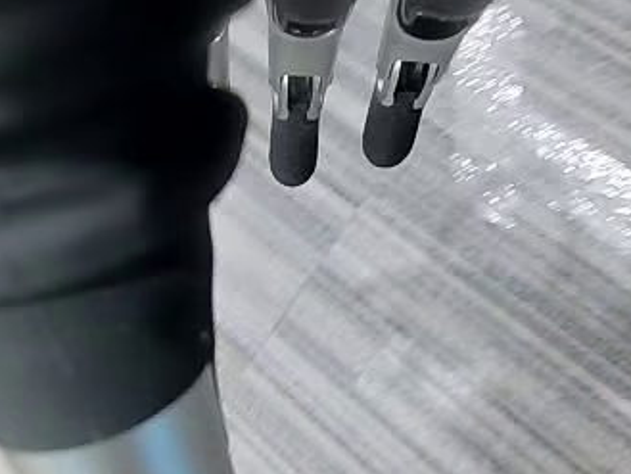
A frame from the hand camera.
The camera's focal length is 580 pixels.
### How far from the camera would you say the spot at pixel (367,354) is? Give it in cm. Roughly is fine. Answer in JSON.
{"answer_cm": 61}

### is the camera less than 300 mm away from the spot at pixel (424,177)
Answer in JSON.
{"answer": false}

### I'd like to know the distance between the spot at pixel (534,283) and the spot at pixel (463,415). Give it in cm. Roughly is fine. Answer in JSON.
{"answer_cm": 14}

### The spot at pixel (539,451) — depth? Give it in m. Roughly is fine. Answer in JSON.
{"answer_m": 0.55}

